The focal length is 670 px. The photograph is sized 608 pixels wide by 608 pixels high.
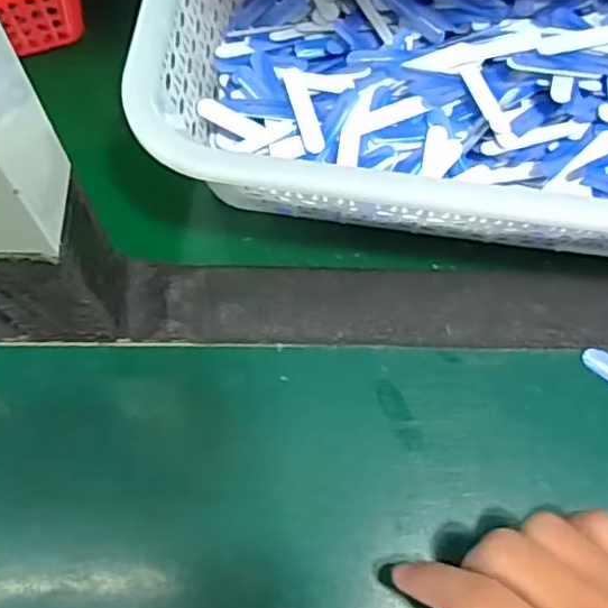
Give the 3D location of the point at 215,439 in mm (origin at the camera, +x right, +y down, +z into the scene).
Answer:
(-42, 66, 319)

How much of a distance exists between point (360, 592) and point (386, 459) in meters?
0.061

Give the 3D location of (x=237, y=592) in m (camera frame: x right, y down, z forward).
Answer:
(-0.030, 0.130, 0.294)

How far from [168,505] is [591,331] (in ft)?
0.749

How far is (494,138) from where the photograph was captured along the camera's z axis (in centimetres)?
34.2

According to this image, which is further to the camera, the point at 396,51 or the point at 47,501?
the point at 396,51

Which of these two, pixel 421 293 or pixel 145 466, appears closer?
pixel 145 466

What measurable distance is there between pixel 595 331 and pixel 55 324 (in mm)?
266

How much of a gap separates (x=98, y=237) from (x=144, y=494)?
0.119 metres

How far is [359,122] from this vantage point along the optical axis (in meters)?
0.355

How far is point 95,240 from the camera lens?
294mm

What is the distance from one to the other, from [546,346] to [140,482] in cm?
21.2

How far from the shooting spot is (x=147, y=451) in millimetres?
315

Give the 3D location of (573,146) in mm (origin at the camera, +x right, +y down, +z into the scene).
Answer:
(138, -80, 344)

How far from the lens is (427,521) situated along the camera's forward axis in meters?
0.303

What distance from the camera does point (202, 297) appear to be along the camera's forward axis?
342mm

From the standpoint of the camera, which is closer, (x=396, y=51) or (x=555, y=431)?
(x=555, y=431)

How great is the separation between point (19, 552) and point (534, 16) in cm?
36.9

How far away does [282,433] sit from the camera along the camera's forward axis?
320 millimetres

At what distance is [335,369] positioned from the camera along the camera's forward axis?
1.079ft

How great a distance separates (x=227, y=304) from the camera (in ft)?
1.121
